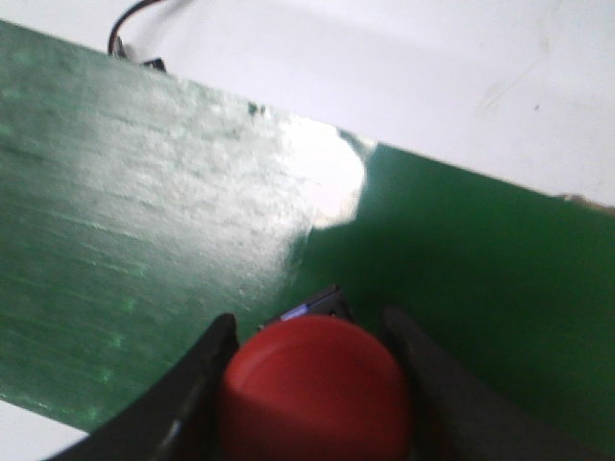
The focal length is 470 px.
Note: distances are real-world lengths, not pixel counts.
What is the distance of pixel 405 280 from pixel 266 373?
11.4 cm

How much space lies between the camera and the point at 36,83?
200 mm

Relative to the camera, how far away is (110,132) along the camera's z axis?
0.197m

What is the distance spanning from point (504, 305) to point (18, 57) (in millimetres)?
223

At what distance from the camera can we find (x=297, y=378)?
8.5cm

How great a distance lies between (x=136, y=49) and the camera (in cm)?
26.8

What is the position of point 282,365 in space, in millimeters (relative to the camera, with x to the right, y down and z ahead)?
(-4, 26, 86)

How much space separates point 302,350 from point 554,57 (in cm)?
25.1

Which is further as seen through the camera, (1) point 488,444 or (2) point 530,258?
(2) point 530,258

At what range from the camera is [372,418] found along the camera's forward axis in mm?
82

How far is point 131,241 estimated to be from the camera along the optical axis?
0.195 meters

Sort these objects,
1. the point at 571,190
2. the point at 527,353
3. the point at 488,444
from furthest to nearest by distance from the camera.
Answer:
the point at 571,190 > the point at 527,353 > the point at 488,444

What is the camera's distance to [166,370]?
0.192 metres

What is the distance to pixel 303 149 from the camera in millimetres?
193

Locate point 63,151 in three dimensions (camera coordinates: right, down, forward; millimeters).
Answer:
(-100, -28, 198)

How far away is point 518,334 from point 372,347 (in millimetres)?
121

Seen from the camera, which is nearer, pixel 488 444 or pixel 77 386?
pixel 488 444
